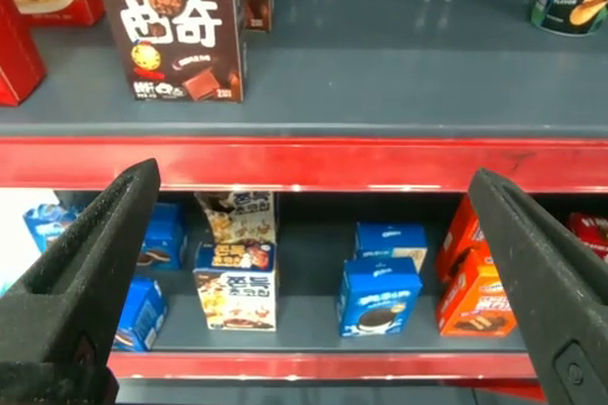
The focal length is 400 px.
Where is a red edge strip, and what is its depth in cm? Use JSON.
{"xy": [354, 164], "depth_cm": 29.5}
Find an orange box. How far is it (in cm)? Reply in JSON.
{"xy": [472, 313], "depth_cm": 51.9}
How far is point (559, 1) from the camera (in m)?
0.384
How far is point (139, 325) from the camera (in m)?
0.521
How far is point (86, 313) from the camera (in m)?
0.080
